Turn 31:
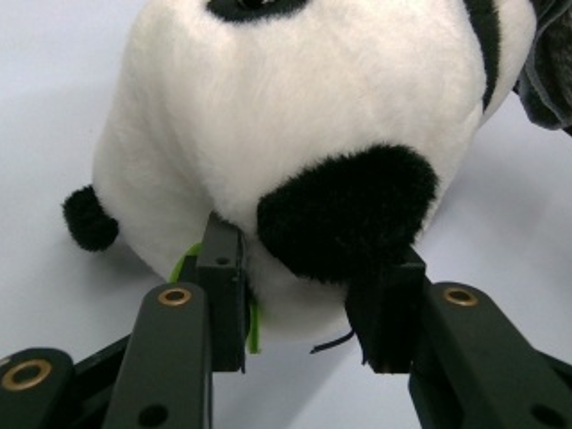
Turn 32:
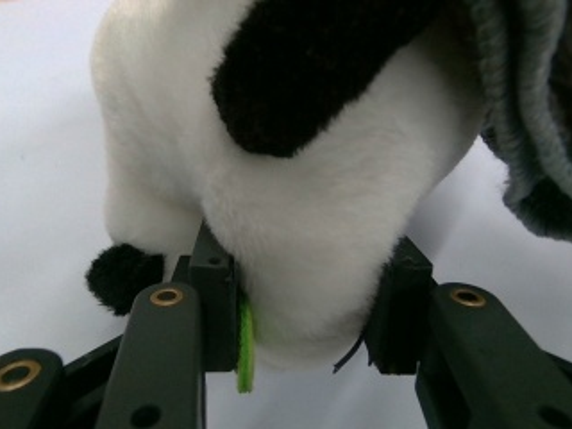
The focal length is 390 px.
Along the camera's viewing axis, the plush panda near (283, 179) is 8 cm out.
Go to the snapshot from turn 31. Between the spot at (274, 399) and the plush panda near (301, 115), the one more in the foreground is the plush panda near (301, 115).
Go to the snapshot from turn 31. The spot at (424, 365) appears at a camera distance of 8 cm.
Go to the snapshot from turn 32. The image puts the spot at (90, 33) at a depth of 27 cm.
